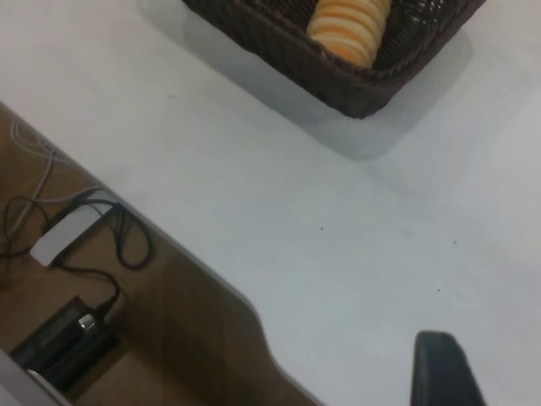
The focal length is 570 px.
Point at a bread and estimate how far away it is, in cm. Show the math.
Pixel: (349, 23)
Edges: (312, 16), (383, 36)
Size in the image = √((383 − 312)² + (36 − 16)²) = 74 px
Actual size ≈ 6.4 cm
Depth = focal length × actual size ÷ size in the image = 570 × 6.4 ÷ 74 = 49.3 cm
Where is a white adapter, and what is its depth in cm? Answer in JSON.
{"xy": [66, 234], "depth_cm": 133.7}
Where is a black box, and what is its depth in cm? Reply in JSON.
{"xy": [61, 343], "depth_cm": 115.3}
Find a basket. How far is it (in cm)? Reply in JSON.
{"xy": [283, 39], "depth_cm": 43.5}
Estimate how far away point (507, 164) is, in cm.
50.0
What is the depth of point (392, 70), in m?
0.420
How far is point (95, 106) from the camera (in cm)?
50.3
